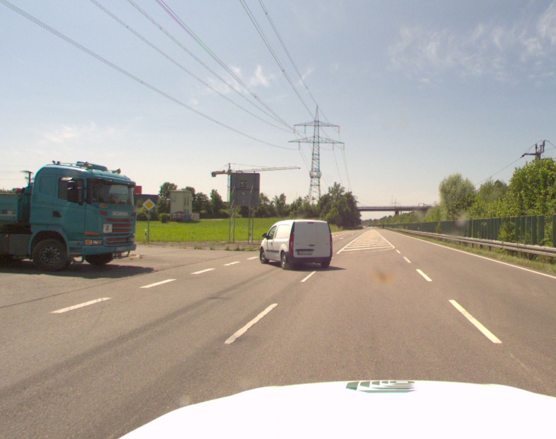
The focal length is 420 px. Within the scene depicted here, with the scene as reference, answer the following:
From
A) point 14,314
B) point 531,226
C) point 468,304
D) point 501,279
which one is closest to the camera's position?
point 468,304

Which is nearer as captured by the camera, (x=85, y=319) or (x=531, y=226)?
(x=85, y=319)

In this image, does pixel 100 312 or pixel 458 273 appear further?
pixel 458 273

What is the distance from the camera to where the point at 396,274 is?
12.6 m

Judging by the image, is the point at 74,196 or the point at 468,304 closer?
the point at 468,304

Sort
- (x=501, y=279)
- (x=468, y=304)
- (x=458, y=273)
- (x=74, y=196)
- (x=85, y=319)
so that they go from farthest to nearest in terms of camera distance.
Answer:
(x=74, y=196)
(x=458, y=273)
(x=501, y=279)
(x=85, y=319)
(x=468, y=304)

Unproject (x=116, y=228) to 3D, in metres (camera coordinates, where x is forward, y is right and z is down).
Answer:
(15.86, -5.14, 0.30)

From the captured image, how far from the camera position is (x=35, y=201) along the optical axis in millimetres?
15376

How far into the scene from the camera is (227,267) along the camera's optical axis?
16554 mm

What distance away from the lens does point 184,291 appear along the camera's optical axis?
35.7 ft

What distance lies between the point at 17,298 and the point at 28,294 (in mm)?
585

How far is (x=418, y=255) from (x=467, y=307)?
1373 centimetres

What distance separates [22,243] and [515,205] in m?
23.5

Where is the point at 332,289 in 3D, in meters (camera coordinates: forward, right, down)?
(10.15, 1.41, 1.69)

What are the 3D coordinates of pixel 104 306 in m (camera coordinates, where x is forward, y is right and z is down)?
(9.20, -3.18, 1.67)

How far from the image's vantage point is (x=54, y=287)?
12.1 m

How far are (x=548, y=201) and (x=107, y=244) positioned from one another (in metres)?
19.3

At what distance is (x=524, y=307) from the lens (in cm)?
685

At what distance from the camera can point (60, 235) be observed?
1512 cm

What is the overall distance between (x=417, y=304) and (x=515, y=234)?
1289 cm

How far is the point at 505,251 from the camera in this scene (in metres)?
17.9

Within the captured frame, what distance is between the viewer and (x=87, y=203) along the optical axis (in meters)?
15.1

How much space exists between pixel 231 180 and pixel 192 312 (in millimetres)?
26786
